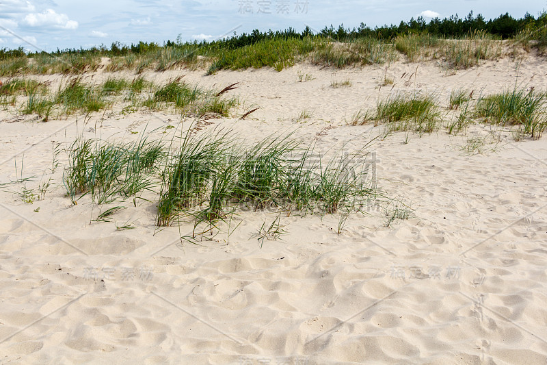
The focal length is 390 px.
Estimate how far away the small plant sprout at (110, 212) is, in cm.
367.0
